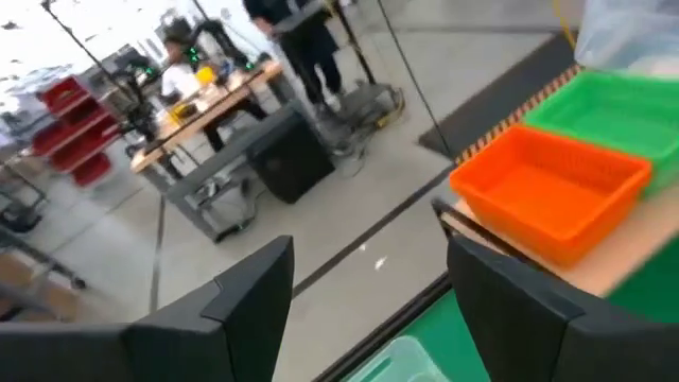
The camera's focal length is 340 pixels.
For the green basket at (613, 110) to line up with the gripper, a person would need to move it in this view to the left.
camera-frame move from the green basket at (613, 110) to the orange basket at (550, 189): 3.2 inches to the left, 3.7 inches down and 0.3 inches back
